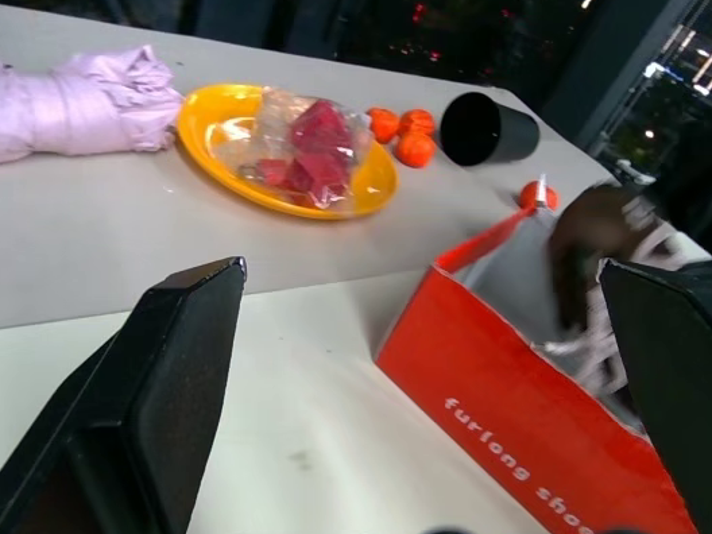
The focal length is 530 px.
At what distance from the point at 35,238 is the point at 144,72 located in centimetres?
13.9

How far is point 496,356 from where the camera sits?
263 millimetres

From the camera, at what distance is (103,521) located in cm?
6.3

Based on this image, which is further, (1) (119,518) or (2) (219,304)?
(2) (219,304)

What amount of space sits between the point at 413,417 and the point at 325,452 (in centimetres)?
5.9

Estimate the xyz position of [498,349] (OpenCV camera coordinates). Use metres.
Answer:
(0.070, 0.041, 0.261)

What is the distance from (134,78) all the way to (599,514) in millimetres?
380

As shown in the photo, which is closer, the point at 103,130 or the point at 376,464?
the point at 376,464

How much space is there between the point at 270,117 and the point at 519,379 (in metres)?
0.302

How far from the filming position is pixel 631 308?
0.298ft

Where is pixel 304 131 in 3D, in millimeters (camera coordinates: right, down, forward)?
(-42, -111, 434)

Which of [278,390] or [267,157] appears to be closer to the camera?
[278,390]

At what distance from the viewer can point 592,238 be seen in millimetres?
295

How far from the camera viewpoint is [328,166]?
41.0cm

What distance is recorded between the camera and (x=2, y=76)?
0.329 metres

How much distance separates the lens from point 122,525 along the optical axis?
0.066 meters

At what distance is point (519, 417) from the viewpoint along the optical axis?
0.266 metres

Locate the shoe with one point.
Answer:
(584, 263)
